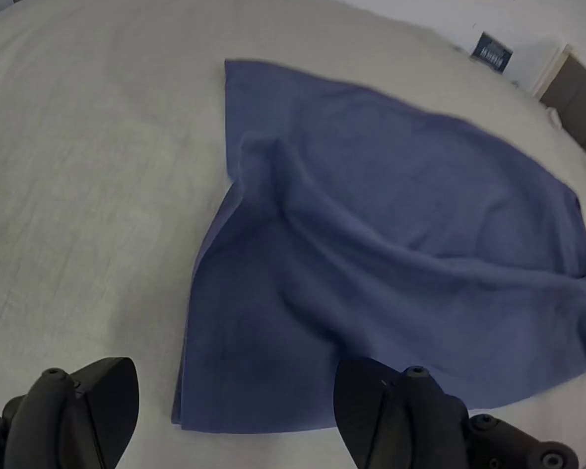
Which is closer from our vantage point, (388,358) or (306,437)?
(306,437)

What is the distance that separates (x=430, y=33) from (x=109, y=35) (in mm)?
978

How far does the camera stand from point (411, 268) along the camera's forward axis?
0.20m

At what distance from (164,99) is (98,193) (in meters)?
0.12

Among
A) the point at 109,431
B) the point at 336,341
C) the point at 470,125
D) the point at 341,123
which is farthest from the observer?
the point at 470,125

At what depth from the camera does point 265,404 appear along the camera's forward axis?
132mm

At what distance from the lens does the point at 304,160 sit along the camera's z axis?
22.6cm

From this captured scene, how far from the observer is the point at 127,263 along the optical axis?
0.487 feet

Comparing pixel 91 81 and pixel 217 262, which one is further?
pixel 91 81

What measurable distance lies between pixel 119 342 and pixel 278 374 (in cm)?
8.9

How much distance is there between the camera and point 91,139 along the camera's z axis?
0.18 metres

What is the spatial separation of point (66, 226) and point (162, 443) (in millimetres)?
150

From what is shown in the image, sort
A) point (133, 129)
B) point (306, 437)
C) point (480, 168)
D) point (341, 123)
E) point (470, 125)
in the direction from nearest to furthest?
point (306, 437)
point (133, 129)
point (341, 123)
point (480, 168)
point (470, 125)

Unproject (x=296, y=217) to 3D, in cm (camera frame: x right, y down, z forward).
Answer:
(0.2, -1.1, 18.6)

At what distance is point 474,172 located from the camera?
304 millimetres

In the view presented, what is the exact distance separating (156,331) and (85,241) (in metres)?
0.08

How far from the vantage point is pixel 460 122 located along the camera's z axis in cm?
34.4

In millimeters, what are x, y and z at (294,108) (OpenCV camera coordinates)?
(5, -123, 259)

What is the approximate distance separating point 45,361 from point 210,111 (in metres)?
0.23

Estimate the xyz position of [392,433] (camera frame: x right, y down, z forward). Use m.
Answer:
(0.033, 0.058, 0.068)

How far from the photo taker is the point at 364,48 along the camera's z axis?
1.368 feet

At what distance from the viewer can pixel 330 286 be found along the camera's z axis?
0.17m

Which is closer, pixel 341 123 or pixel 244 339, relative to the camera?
pixel 244 339
